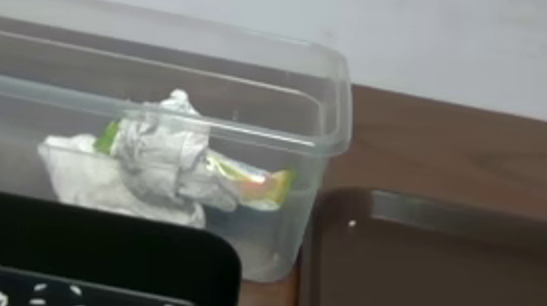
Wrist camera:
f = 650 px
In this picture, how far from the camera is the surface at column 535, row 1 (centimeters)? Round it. Approximately 57 centimeters.
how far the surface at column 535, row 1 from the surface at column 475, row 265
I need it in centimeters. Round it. My estimate is 28 centimeters.
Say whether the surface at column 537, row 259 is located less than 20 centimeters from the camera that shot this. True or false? False
